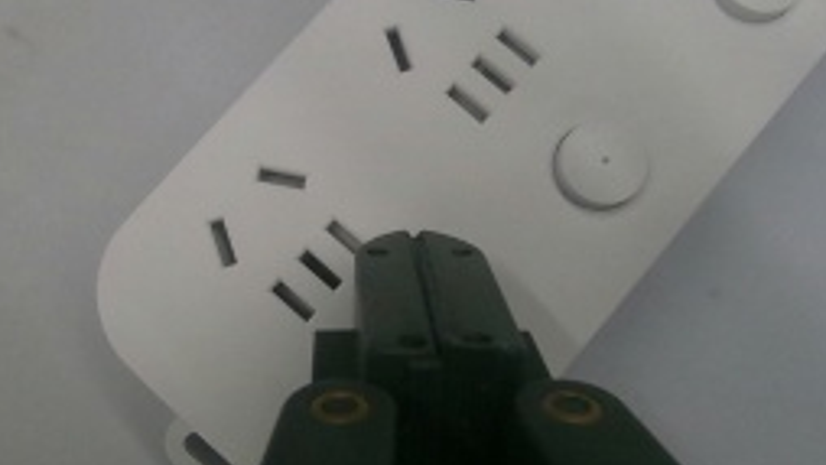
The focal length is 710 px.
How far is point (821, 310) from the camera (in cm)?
14.2
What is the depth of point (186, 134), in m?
0.145
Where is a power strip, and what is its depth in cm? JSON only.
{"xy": [495, 105], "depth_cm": 11.4}
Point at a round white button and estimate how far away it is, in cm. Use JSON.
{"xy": [599, 170], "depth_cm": 11.1}
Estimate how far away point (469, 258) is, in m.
0.096
